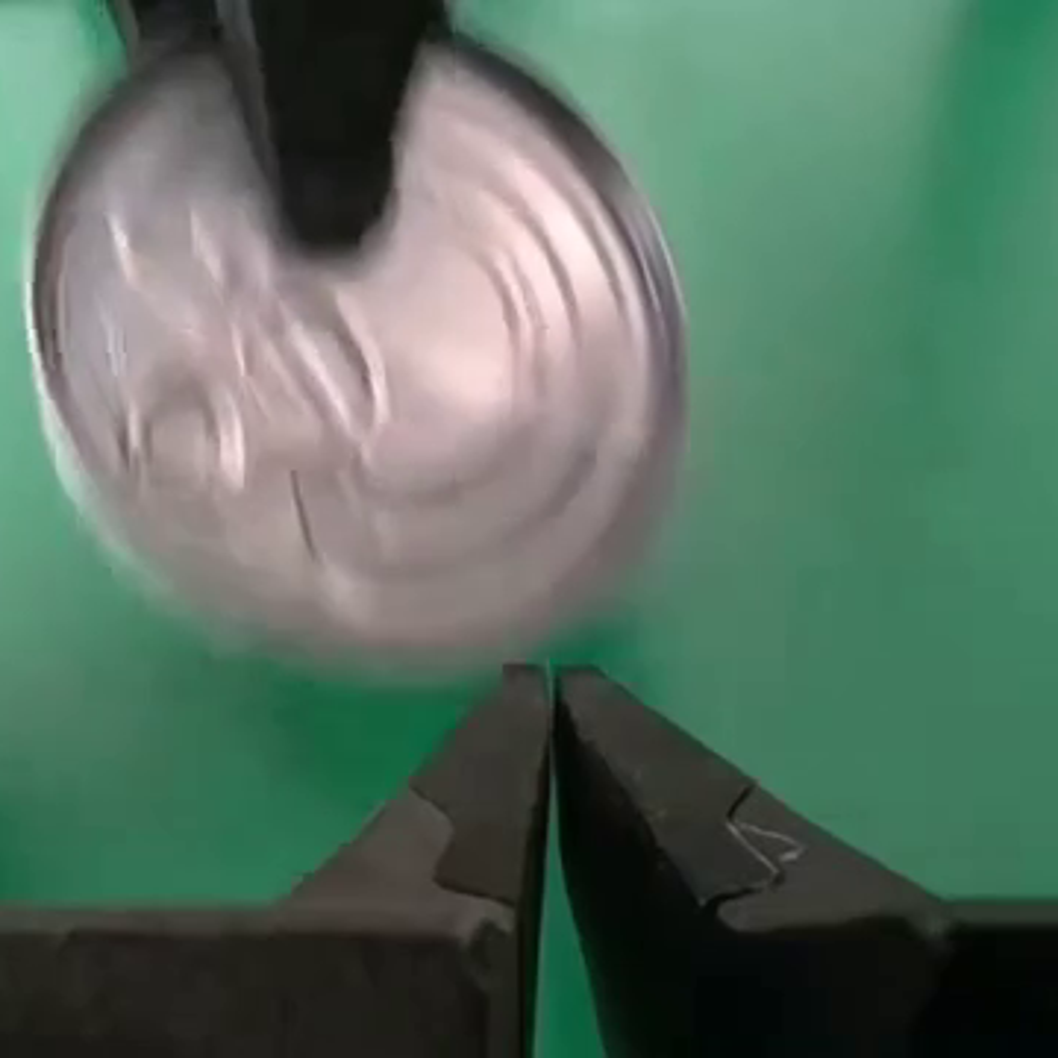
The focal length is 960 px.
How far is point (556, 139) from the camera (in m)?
0.12
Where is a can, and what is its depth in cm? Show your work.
Position in the image: (368, 430)
Opposite edges: (33, 357), (683, 350)
Span in the image = sqrt((683 - 33)^2 + (357 - 350)^2) = 650 px
Real span ≈ 8.3 cm
Distance from the camera = focal length * real span / span in the image = 960 * 8.3 / 650 = 12.3 cm
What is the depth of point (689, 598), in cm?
15.9
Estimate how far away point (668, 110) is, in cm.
23.9
